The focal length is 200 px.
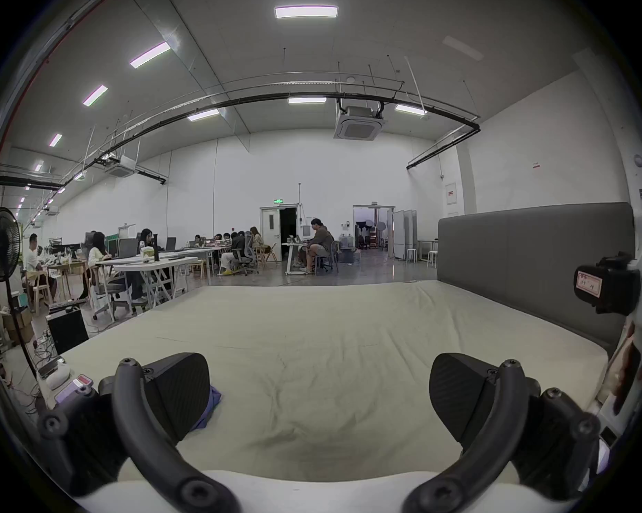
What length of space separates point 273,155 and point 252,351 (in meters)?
7.710

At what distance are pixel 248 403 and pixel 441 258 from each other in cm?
158.0

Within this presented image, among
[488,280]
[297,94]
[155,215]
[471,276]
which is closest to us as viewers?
[488,280]

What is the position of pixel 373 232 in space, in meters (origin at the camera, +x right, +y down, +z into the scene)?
(2.228, -1.021, 8.077)

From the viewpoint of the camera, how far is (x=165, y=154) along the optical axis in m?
6.284

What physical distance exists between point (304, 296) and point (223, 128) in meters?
7.779

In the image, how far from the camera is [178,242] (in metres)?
6.784

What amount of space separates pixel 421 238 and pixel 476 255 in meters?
7.371

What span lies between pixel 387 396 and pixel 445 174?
9.316 meters

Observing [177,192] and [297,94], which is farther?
[177,192]

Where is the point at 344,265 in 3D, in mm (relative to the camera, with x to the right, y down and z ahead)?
(718, 278, 6066)

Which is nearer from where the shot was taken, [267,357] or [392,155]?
[267,357]

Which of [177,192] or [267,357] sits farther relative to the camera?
[177,192]

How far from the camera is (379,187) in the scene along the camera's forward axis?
286.22 inches

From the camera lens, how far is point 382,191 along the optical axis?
7293 millimetres

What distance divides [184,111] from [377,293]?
713.6 cm

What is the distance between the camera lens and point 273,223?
280.29 inches

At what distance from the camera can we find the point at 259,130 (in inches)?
257.21

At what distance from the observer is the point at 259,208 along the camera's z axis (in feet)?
22.966

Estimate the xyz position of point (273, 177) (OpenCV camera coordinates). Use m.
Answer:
(-1.789, -3.008, 6.918)

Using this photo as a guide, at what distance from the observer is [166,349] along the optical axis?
0.496 m

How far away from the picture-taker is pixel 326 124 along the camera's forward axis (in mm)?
6525

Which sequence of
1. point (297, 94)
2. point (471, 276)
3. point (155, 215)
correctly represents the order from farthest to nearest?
point (155, 215) > point (297, 94) > point (471, 276)
